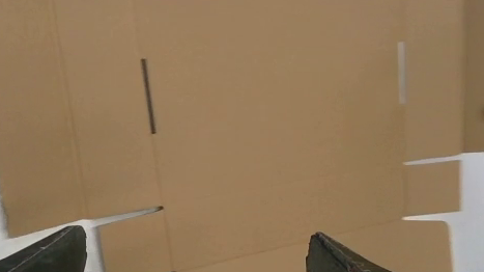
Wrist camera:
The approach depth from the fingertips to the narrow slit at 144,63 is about 23 centimeters.
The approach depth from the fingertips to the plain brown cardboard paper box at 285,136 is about 22 centimeters.
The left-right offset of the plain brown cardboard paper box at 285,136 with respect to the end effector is 8 centimeters to the right.
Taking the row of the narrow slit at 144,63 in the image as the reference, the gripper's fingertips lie below it.
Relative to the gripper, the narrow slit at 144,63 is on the left.
